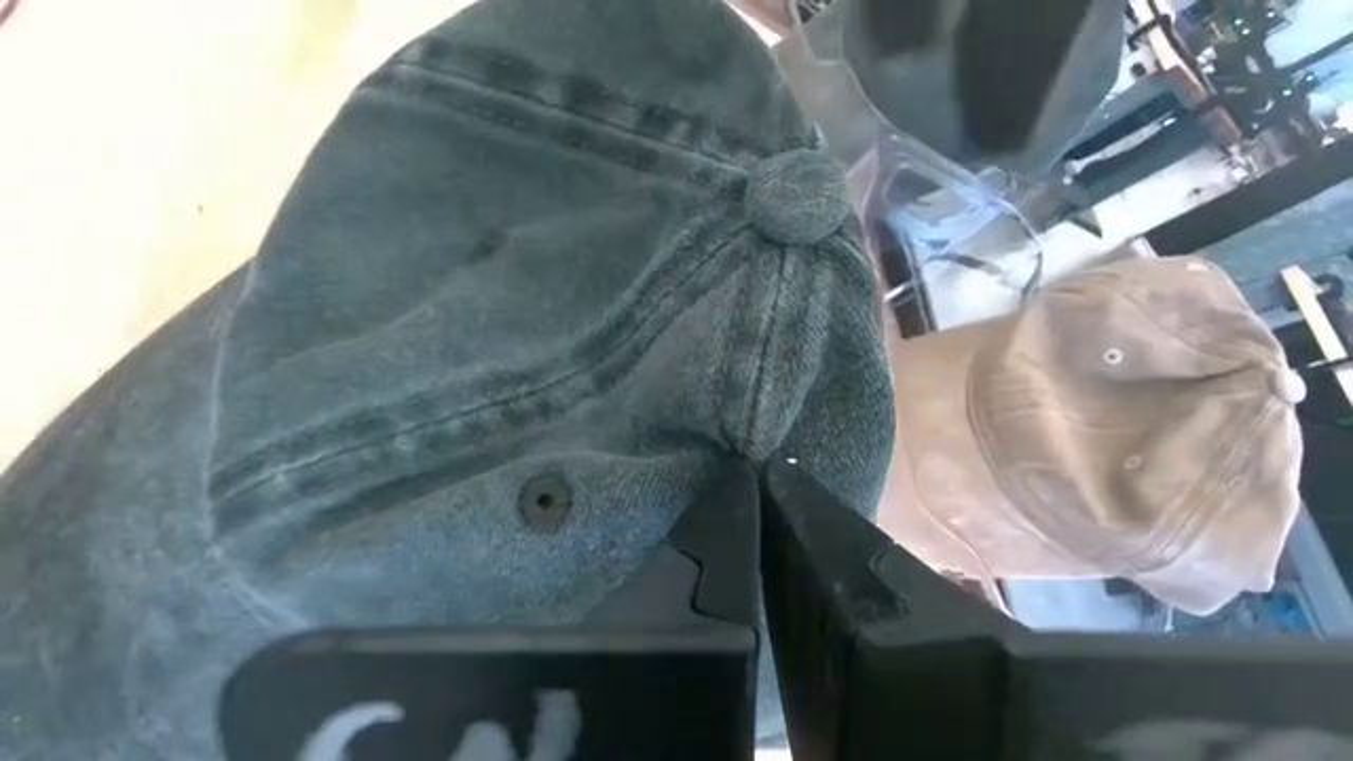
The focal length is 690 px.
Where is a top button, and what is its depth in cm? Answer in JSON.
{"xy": [795, 182], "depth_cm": 10.8}
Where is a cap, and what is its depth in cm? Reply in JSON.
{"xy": [542, 320], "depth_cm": 10.8}
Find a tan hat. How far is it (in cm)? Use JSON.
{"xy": [1096, 457], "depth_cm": 32.5}
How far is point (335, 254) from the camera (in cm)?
10.8
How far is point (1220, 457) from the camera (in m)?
0.297
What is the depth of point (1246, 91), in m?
2.816
